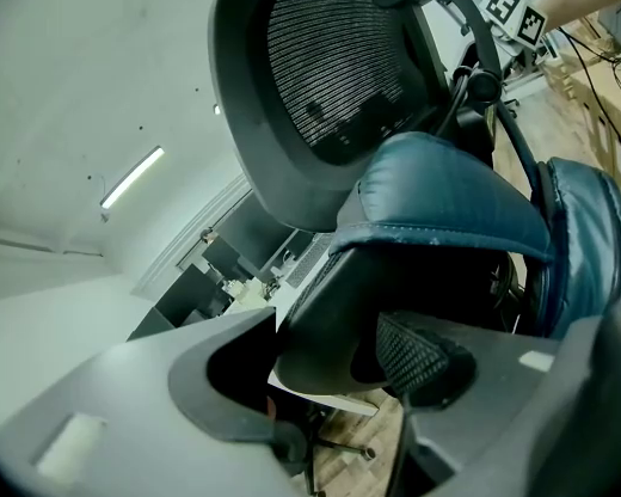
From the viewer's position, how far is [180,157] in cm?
264.5

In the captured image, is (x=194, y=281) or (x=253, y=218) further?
(x=194, y=281)

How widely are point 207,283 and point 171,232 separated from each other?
2.475 meters

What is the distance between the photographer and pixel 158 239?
8.859 ft

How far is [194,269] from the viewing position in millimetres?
1102

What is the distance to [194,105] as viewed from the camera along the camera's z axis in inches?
83.00

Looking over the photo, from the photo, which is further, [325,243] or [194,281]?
[194,281]

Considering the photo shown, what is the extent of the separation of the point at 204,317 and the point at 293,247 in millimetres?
666

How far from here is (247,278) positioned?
48.90 inches

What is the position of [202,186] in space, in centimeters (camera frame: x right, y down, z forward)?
(-200.8, -108.3, 294.7)

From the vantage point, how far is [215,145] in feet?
9.640

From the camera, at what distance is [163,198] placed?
2619mm

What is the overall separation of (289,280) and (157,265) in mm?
3290

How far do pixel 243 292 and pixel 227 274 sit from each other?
0.449m

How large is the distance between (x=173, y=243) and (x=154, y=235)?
0.365 meters

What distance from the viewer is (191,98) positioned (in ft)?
6.437

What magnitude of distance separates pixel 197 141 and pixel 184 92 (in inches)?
41.00

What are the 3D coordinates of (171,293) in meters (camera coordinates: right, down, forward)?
(-0.891, 0.307, 1.012)

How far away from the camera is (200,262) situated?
3.228 m

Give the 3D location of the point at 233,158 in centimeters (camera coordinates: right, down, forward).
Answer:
(-156.4, -175.8, 318.5)
